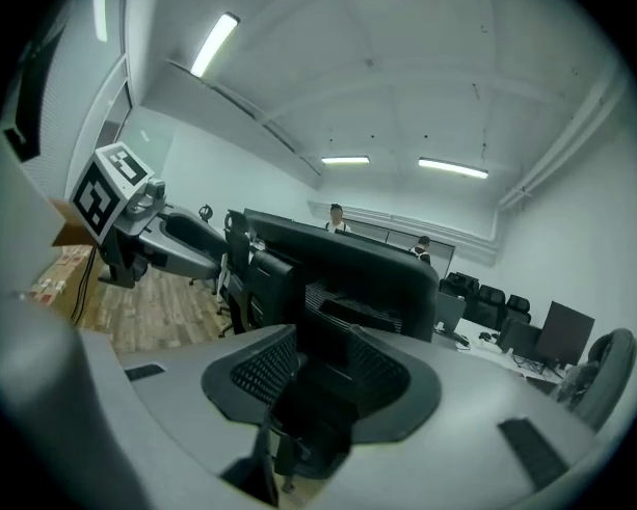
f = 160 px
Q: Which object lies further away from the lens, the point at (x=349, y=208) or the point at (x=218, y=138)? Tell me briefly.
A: I'd go with the point at (x=349, y=208).
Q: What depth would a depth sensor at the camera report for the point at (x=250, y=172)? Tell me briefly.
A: That's 3.41 m.
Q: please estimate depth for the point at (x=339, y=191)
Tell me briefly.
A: It's about 4.75 m away.
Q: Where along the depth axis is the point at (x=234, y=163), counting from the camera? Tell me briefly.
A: Depth: 3.04 m.
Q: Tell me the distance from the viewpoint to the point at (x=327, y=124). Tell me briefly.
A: Looks like 2.78 m.
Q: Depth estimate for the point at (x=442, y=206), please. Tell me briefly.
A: Somewhere near 3.05 m.
